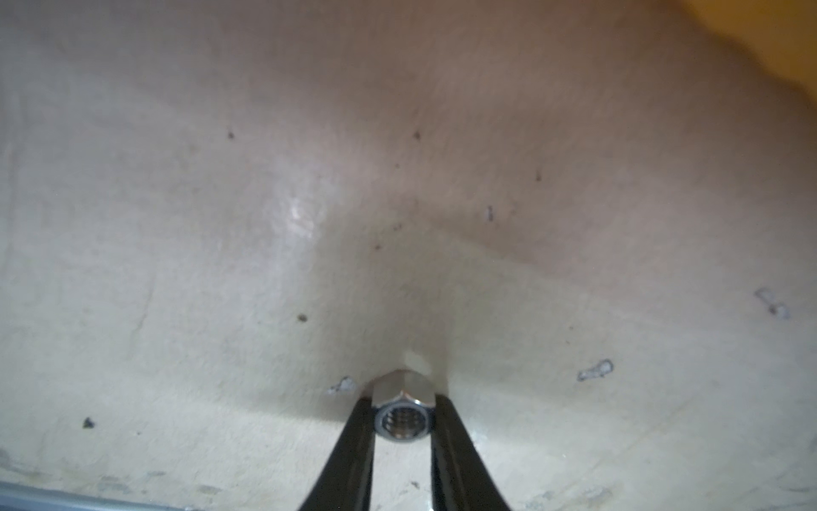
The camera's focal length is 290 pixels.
<question>How wide do my fingers need to spread to hold the silver nut at <404, 401> (mm)? Roughly is fine. Tell me briefly.</question>
<answer>Best guess: 18mm.</answer>
